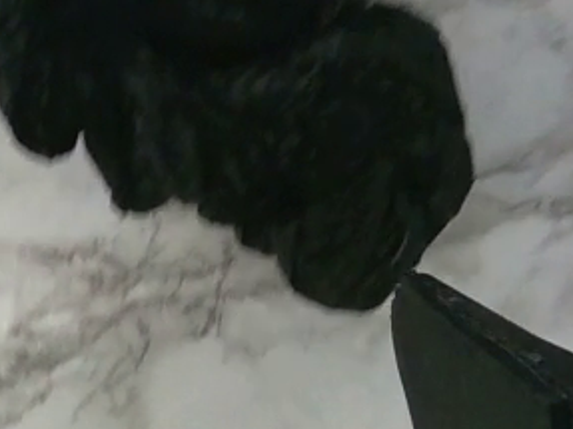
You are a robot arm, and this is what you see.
**Question:** Report the depth value at the spot at (122, 164).
**Answer:** 0.233 metres.

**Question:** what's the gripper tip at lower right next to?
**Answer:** the crumpled black item

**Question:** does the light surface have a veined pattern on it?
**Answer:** yes, marble-like veins

**Question:** distance camera the spot at (452, 20)
**Answer:** 0.288 metres.

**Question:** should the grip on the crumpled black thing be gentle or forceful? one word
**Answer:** gentle

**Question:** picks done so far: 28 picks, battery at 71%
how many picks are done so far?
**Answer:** 28 picks are done so far.

